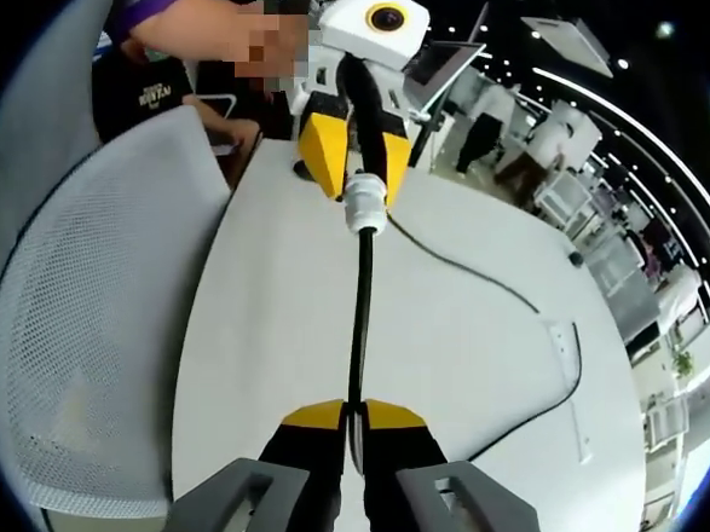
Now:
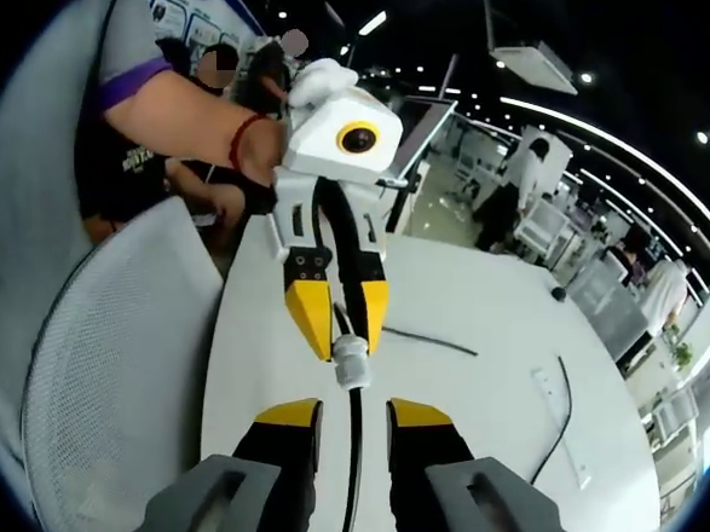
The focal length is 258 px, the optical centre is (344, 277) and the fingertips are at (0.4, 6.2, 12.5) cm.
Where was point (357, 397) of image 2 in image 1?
[368, 241]
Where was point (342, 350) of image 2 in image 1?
[356, 186]
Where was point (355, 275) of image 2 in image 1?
[375, 130]
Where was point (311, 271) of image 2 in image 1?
[330, 110]
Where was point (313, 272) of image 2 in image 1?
[333, 112]
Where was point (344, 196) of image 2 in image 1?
[368, 72]
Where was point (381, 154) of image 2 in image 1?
[408, 37]
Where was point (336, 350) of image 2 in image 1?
[349, 186]
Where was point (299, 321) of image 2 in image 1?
[311, 160]
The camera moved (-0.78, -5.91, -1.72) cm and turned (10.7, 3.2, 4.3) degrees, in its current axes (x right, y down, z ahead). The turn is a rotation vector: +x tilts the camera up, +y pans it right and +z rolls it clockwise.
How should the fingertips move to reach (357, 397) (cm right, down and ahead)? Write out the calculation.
In image 1: (368, 241)
Lens distortion: too large to triangulate
Estimated depth: about 13.8 cm
Right of the camera: about 0.8 cm
Down from the camera: about 6.9 cm
From the fingertips = (right, down, depth) - fingertips = (0.8, 6.9, 13.8) - (0.4, 6.2, 12.5) = (0.4, 0.7, 1.3) cm
Would the fingertips close on that exact spot? maybe
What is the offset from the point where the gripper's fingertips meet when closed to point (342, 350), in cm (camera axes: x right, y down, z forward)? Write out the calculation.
In image 1: (356, 186)
Lens distortion: small
Without the rotation = (356, 186) rotated by (-10.7, -3.2, -4.3) degrees = (337, 237)
Shift in y = 237 - 350 = -113 px
Pixels from centre = 237 - 277 = -40 px
Depth = (focal length * move down - pixels from centre * move ahead) / shift = (258 * (-5.91) - (-40) * (-1.72)) / (-113) = (-1524.78 - 68.8) / (-113) = -1593.58 / (-113) = 14.1 cm
Right of the camera = (x - centre x) * depth / focal length = (342 - 344) * 14.1 / 258 = -0.1 cm
Down from the camera = (y - centre y) * depth / focal length = (350 - 277) * 14.1 / 258 = 4.0 cm
From the fingertips = (right, down, depth) - fingertips = (-0.1, 4.0, 14.1) - (0.4, 6.2, 12.5) = (-0.5, -2.2, 1.6) cm
Would the fingertips close on that exact spot? no
